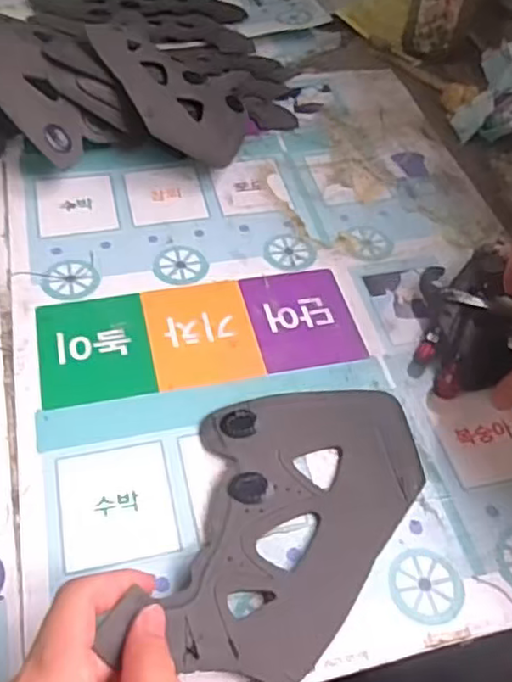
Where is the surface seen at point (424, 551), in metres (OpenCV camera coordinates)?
(0.092, 0.116, 0.365)

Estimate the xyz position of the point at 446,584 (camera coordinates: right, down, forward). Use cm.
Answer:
(10.1, 13.0, 35.4)

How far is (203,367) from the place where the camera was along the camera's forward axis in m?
0.434

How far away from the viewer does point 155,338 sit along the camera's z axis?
446mm

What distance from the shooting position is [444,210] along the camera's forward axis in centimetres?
55.9

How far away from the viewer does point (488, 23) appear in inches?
30.09

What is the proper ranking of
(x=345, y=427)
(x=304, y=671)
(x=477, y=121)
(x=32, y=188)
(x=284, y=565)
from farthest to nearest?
1. (x=477, y=121)
2. (x=32, y=188)
3. (x=345, y=427)
4. (x=284, y=565)
5. (x=304, y=671)

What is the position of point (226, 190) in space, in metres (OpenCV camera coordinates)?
(-0.025, -0.126, 0.549)

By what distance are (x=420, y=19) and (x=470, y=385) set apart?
1.469 feet

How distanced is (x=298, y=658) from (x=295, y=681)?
0.011 meters

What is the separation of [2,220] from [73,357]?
14.8 centimetres

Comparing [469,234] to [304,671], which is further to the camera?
[469,234]

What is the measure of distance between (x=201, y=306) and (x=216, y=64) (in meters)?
0.312

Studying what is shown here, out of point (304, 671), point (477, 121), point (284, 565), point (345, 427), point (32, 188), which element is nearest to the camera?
point (304, 671)

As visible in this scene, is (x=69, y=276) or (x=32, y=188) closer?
(x=69, y=276)

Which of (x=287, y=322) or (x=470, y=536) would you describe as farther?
(x=287, y=322)

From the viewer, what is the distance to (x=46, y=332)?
44.2 centimetres

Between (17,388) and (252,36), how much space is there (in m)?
0.488

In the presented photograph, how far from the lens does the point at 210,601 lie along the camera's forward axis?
0.322 m

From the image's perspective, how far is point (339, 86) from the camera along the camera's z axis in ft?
2.197

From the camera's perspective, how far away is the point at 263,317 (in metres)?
0.464

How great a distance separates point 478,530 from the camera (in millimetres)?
376

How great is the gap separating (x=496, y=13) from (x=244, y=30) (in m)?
0.293
